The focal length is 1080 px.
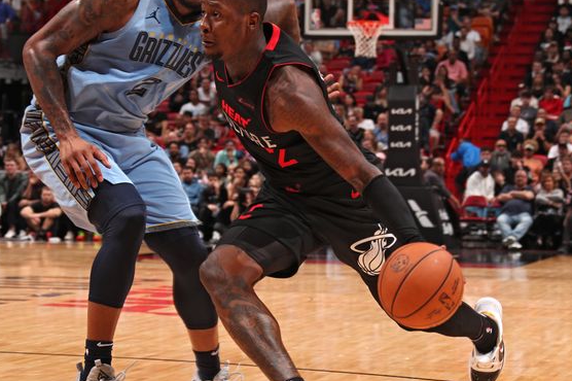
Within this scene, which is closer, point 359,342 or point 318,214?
point 318,214

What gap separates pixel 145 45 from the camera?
4241 millimetres

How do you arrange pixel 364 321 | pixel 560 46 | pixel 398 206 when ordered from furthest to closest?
pixel 560 46 > pixel 364 321 > pixel 398 206

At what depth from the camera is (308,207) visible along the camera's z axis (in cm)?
403

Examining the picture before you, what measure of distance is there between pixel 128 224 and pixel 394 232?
3.24 feet

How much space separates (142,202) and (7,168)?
13.8 meters

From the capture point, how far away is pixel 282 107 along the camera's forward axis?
3.65 m

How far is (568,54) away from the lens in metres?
17.7

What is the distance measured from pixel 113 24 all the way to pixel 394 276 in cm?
151

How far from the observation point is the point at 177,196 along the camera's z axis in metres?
4.34

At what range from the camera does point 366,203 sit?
143 inches

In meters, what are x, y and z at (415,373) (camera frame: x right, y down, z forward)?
(0.61, 0.87, 5.13)

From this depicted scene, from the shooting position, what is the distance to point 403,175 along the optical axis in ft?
41.8

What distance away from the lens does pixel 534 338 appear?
640cm

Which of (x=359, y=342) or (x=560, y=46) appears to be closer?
(x=359, y=342)

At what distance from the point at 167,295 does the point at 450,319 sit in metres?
5.24

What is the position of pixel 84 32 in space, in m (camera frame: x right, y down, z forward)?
(-0.75, -0.59, 4.08)

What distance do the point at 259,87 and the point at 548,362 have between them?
255 cm

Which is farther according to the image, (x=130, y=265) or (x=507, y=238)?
(x=507, y=238)

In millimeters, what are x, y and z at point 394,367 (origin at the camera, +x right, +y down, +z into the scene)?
(535, 870, 5321)

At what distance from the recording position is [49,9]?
21820 millimetres

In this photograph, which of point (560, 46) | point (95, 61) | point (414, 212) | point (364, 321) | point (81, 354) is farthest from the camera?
point (560, 46)

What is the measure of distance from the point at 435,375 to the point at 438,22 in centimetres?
864
